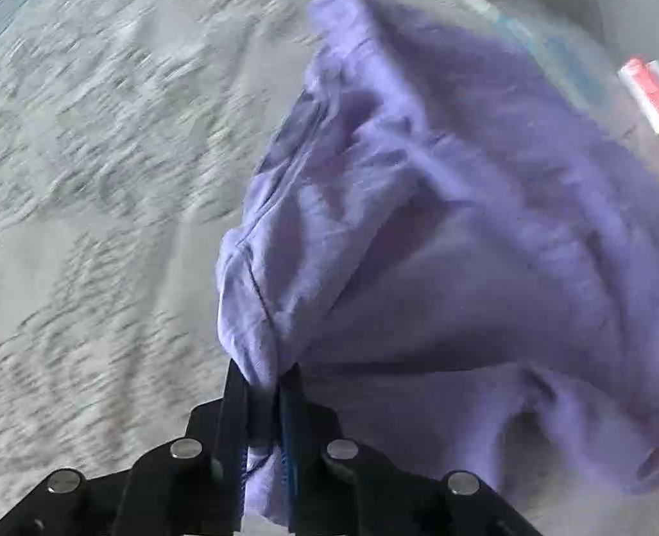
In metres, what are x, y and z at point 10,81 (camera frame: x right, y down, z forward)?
(-0.203, -0.127, 0.174)

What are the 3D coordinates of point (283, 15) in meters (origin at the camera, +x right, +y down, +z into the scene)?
(-0.026, -0.186, 0.248)

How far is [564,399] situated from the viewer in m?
0.16

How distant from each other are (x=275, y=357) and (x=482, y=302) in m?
0.11

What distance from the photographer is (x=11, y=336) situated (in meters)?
0.13

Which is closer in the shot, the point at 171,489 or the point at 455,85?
the point at 171,489

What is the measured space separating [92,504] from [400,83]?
0.23 meters

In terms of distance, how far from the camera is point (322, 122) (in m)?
0.19

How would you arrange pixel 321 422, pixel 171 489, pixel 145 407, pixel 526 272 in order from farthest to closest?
pixel 526 272
pixel 145 407
pixel 321 422
pixel 171 489

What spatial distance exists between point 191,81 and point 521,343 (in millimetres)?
229

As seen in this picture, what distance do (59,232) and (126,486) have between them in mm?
144

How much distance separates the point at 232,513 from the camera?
0.219 feet

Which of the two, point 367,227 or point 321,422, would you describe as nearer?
point 321,422

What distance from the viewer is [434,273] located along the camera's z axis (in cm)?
17.0

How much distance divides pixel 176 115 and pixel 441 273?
6.28 inches

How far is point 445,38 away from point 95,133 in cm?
26.6

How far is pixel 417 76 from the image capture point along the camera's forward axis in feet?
0.74

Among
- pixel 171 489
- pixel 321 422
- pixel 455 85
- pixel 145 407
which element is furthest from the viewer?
pixel 455 85

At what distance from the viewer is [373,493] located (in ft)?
0.22

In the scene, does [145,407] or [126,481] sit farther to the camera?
[145,407]

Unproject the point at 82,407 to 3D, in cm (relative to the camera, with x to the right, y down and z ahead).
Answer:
(-10.0, 5.9, 13.2)

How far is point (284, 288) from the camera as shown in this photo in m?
0.12

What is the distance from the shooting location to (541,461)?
0.523 feet
